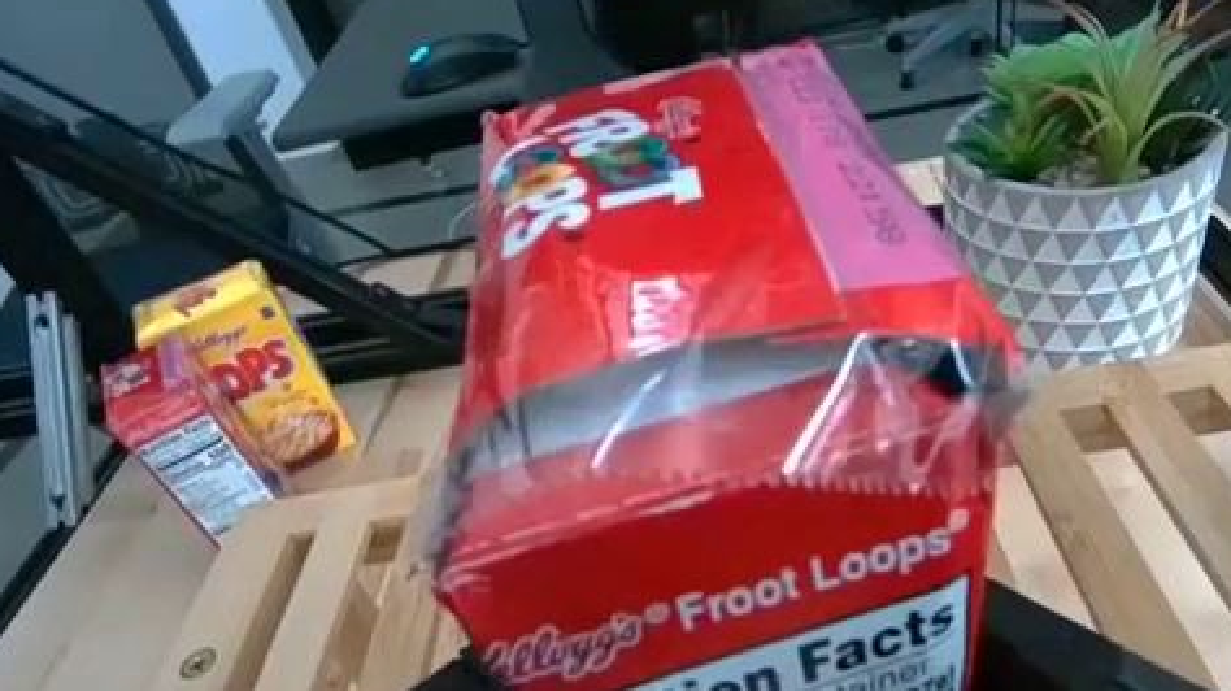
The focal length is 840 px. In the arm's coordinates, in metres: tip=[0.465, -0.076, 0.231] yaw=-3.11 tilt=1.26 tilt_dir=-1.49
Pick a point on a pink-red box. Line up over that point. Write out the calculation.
Pink-red box: at (718, 411)
Spot straight below the gripper: (777, 579)
Error right in the image: about -0.001 m
Error up in the image: about -0.027 m (measured in the arm's xy plane; from this camera angle, the point appears above the landing spot)
Image right, in the arm's axes = (cos(yaw), sin(yaw)) = (cos(-3.11), sin(-3.11)) = (-1.000, -0.032)
Image up, in the arm's axes = (-sin(yaw), cos(yaw)) = (0.032, -1.000)
Move = error right * image right + error up * image up = -0.001 * (-1.000, -0.032) + (-0.027) * (0.032, -1.000) = (0.000, 0.027) m
Goal = tip + move = (0.465, -0.076) + (0.000, 0.027) = (0.465, -0.049) m
Length of the move = sqrt(0.000^2 + 0.027^2) = 0.027 m
Lined up before the move (within 0.02 m)? 0.027 >= 0.02, so no
